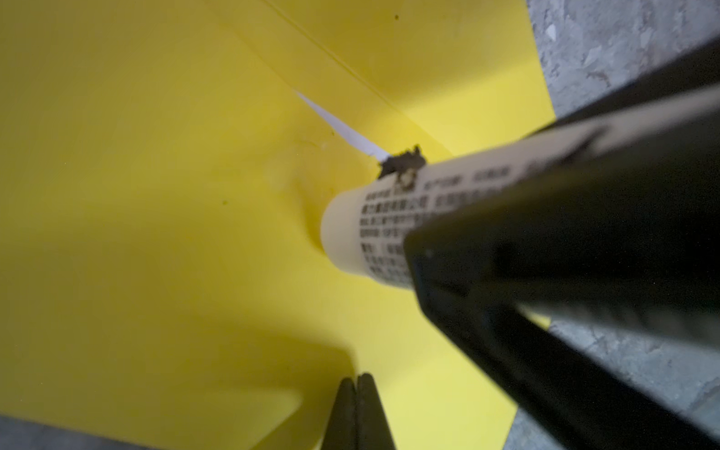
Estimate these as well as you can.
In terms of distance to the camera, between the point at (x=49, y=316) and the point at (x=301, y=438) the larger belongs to the point at (x=301, y=438).
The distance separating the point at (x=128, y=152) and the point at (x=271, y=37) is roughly 5 cm.
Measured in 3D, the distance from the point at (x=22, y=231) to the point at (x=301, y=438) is 9 cm.
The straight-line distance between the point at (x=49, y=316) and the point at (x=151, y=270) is 2 cm.
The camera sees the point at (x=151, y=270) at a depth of 8 cm.
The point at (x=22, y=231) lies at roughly 7 cm from the camera.
